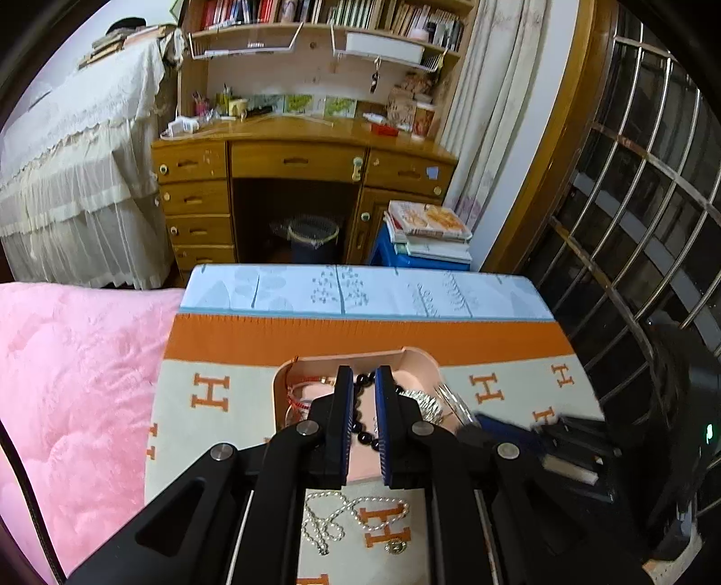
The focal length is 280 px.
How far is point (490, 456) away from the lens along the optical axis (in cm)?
6.5

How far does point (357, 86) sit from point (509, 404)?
143.9 cm

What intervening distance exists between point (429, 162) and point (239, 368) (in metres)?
0.943

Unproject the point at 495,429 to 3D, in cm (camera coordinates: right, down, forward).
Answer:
(8.4, 7.7, 14.5)

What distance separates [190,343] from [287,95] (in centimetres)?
133.6

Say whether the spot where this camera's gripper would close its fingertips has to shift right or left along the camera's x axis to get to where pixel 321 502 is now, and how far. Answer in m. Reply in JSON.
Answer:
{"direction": "left", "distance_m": 0.036}

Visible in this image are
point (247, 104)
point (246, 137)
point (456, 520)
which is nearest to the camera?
point (456, 520)

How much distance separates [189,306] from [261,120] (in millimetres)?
1004

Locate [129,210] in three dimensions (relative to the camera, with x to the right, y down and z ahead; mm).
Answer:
(-919, -382, 778)

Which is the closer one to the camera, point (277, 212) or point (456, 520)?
point (456, 520)

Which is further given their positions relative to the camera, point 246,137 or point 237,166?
point 237,166

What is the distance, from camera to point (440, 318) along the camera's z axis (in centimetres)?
40.9

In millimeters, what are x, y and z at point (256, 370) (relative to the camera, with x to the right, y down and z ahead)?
(-120, 76, 304)

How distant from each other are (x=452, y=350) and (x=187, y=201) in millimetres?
1089

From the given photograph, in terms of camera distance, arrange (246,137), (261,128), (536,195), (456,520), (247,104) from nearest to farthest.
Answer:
1. (456,520)
2. (536,195)
3. (246,137)
4. (261,128)
5. (247,104)

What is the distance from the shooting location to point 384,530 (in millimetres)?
204

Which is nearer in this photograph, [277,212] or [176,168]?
[176,168]

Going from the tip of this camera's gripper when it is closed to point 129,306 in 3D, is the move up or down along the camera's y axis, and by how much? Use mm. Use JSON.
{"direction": "up", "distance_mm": 32}

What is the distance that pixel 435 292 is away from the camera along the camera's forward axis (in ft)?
1.476

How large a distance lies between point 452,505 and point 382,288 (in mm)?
395

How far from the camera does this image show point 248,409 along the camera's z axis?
0.270 m

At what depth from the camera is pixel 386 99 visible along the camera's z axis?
43.58 inches

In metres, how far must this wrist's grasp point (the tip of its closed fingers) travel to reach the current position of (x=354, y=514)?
0.187

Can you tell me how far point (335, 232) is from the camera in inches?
50.17

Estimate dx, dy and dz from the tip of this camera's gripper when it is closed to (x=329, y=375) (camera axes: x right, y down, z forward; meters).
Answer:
(-0.032, 0.042, 0.169)

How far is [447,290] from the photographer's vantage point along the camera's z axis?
459 millimetres

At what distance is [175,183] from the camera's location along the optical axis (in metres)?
0.832
